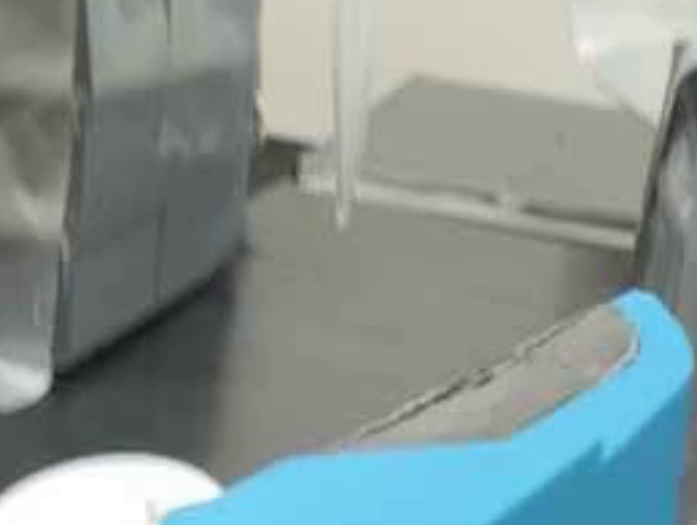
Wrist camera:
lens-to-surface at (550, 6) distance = 110.0 cm.
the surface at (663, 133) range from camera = 28.4 cm.
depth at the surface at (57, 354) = 31.5 cm.
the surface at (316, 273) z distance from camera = 40.5 cm.
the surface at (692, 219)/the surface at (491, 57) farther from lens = The surface at (491, 57).
